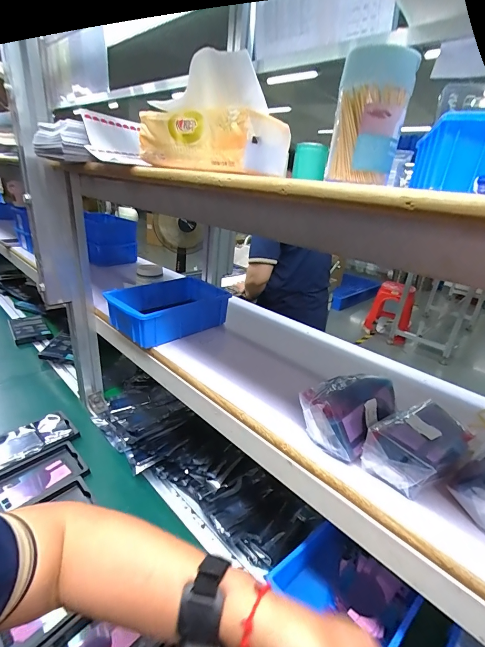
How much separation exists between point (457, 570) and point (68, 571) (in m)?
0.321

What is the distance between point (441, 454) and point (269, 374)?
27.9cm

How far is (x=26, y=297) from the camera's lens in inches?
45.46

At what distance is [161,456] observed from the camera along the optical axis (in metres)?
0.559

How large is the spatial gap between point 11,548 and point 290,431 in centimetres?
27.9

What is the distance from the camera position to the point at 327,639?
0.239 metres

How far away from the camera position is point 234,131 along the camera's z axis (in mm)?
278

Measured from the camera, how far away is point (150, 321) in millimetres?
494

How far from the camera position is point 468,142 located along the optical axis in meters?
0.272

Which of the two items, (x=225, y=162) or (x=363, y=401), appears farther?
(x=363, y=401)

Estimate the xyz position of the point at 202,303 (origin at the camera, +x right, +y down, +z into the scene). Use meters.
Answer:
(-0.070, -0.035, 0.562)

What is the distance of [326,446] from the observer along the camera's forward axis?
34.4 cm

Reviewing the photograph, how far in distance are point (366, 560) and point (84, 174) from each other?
66.3 centimetres

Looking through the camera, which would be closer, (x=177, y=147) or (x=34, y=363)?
(x=177, y=147)

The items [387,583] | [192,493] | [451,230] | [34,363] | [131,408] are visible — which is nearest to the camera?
[451,230]

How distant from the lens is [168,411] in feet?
2.242

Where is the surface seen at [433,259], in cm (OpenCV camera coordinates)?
(11.9, -4.0, 20.0)

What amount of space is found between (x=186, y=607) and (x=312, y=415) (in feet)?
0.645

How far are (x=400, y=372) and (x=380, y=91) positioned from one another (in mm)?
421

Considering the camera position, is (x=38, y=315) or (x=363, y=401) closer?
(x=363, y=401)

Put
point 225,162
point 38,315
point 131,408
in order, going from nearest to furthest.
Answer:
1. point 225,162
2. point 131,408
3. point 38,315

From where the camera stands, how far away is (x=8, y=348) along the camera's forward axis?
92.7 centimetres

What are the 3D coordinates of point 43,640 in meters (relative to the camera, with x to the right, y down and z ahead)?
(-0.216, 0.345, 0.349)
